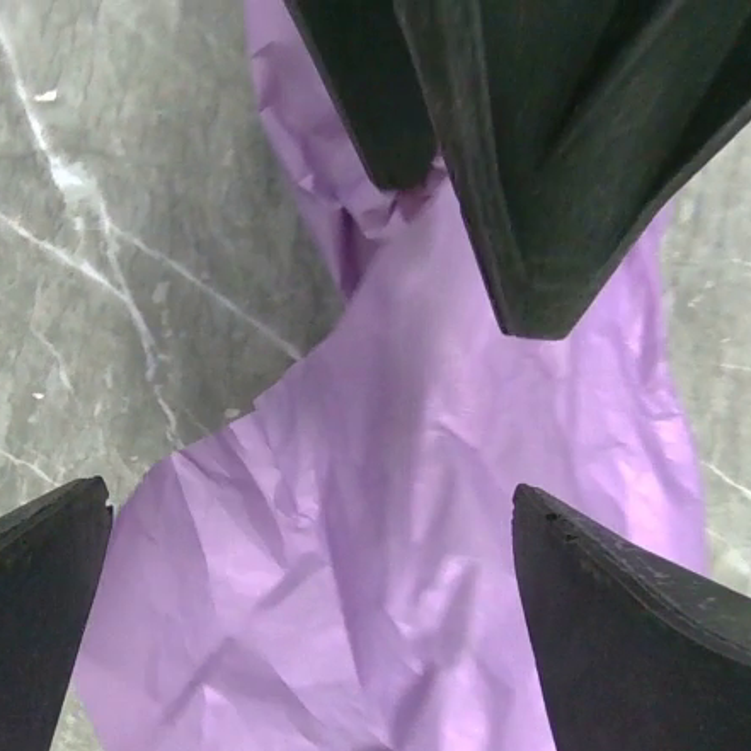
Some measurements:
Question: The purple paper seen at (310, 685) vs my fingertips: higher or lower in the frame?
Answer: lower

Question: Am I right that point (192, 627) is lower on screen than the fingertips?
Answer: yes

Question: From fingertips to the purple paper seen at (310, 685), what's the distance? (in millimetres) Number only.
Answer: 108

